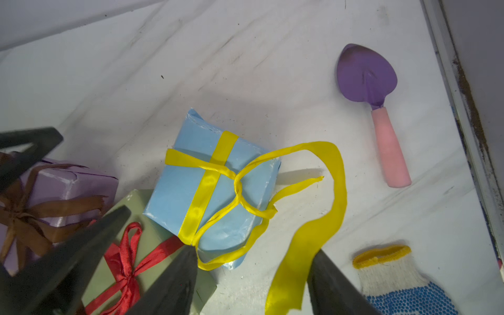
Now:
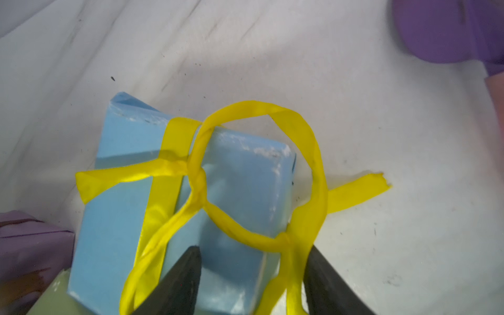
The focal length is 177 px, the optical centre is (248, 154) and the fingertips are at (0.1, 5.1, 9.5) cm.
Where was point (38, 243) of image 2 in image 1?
[101, 179]
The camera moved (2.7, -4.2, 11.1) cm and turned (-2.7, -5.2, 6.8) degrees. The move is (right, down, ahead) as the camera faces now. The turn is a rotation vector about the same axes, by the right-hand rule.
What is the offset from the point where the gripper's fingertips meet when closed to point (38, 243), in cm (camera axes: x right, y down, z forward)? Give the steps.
In image 1: (101, 179)
Lens distortion: small
Corrected for the turn = (101, 179) rotated by (2.7, 5.2, -6.8) degrees = (130, 184)
Disparity in x = 130 - 38 = 92 px
Pixels from centre = 130 - 248 = -118 px
Depth = (focal length × move right - pixels from centre × move ahead) / disparity = (177 × 2.7 - (-118) × 11.1) / 92 = (477.9 - (-1309.8)) / 92 = 1787.7 / 92 = 19.4 cm
Right of the camera ≈ -23.1 cm
Down from the camera ≈ 9.2 cm
From the fingertips = (right, down, depth) - fingertips = (-23.1, 9.2, 19.4) - (0.1, 5.1, 9.5) = (-23.2, 4.1, 9.9) cm
Would the fingertips close on that exact spot? no
